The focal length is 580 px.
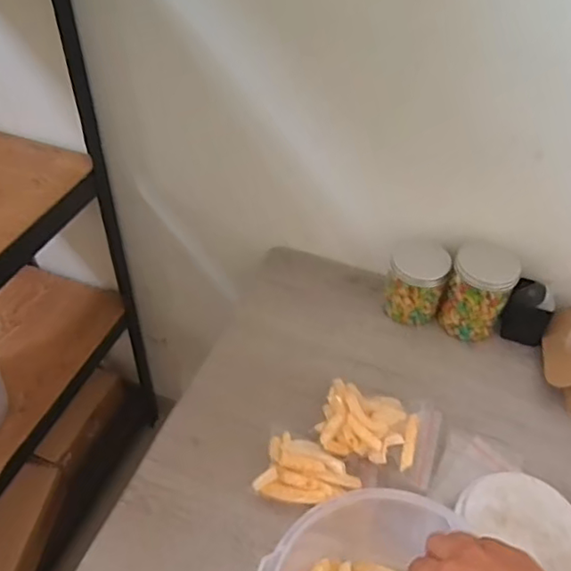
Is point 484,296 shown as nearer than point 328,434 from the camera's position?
No

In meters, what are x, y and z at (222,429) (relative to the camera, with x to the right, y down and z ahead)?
(-0.084, 0.191, 0.767)

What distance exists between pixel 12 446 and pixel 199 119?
66.7cm

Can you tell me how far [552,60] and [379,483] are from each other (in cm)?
56.3

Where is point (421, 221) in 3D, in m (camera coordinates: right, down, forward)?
(0.207, -0.097, 0.879)

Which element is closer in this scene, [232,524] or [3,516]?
[232,524]

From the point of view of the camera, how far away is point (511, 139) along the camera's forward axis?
0.775 m

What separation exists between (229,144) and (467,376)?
0.503m

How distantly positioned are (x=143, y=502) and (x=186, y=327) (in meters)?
0.629

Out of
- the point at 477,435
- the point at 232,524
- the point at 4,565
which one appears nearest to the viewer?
the point at 232,524

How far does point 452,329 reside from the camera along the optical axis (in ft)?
2.920

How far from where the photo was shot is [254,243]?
3.369 ft

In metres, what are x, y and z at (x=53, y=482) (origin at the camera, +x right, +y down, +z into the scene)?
(-0.500, 0.425, 1.251)

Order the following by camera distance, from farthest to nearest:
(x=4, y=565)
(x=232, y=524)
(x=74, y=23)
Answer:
1. (x=4, y=565)
2. (x=74, y=23)
3. (x=232, y=524)

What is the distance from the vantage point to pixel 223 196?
0.982 m

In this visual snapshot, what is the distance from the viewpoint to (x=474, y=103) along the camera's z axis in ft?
2.571

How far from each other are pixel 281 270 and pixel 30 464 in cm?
71.9

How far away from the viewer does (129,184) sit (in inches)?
40.64

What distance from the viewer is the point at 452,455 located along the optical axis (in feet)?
2.450

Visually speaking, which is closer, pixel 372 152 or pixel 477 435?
pixel 477 435

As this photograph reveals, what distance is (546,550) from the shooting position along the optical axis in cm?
64.7

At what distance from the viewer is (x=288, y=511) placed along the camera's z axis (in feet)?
2.243

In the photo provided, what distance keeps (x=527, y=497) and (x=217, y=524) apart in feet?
1.202
